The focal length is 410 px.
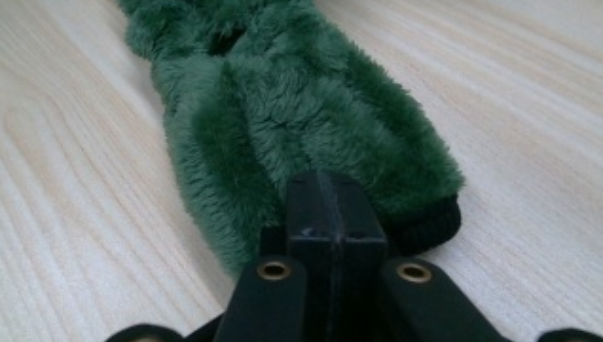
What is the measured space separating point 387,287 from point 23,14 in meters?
0.192

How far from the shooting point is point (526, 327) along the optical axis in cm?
10.4

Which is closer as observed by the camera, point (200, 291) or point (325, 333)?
point (325, 333)

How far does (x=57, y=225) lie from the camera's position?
0.411ft

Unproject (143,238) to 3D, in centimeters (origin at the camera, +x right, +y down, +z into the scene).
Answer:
(-4.8, 2.0, 12.1)

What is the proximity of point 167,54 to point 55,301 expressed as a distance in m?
0.081

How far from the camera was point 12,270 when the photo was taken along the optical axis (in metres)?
0.119

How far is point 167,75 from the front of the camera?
0.122 m

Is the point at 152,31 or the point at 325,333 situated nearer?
the point at 325,333

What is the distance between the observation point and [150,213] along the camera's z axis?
0.125 meters

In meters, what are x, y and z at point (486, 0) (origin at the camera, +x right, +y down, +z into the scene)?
(0.067, -0.062, 0.154)

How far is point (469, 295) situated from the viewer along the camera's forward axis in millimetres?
108

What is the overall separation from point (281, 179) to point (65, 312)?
0.244ft

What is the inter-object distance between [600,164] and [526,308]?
0.049m

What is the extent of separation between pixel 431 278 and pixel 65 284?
104 millimetres

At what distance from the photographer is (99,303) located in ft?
0.372

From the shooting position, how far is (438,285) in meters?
0.067

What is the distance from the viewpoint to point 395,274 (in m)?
0.070

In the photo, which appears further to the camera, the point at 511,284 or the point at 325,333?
the point at 511,284

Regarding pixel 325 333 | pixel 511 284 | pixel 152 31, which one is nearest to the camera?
pixel 325 333

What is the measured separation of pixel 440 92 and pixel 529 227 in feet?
0.162

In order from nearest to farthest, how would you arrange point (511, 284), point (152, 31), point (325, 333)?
1. point (325, 333)
2. point (511, 284)
3. point (152, 31)

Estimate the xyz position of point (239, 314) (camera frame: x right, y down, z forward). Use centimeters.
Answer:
(-0.9, 2.1, 6.0)
